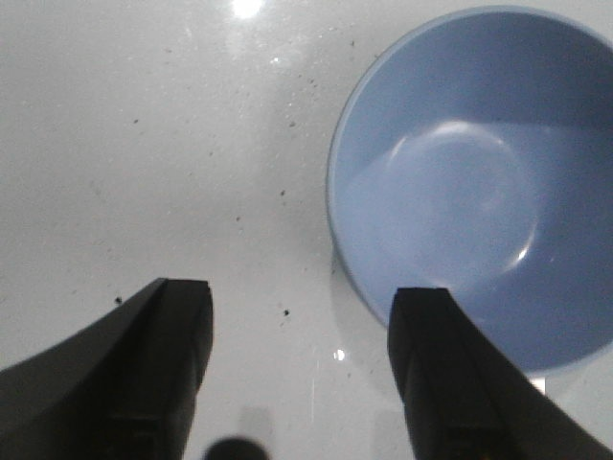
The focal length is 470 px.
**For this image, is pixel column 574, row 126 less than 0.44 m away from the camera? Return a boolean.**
true

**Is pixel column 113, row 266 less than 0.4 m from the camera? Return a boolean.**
true

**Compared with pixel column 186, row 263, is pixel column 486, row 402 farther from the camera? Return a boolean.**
false

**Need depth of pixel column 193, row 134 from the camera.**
approx. 0.231 m

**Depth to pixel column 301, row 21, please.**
approx. 0.238 m

